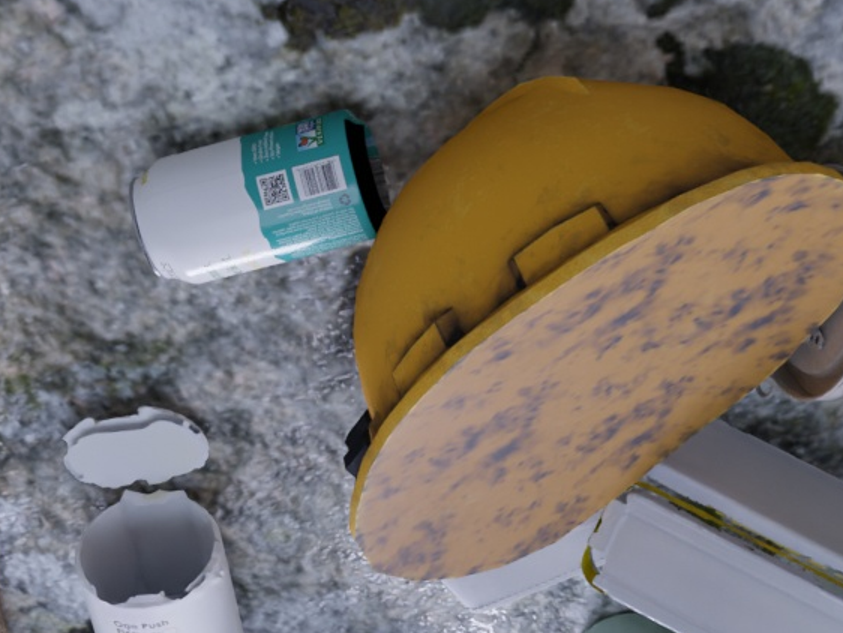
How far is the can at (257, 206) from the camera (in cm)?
58.5
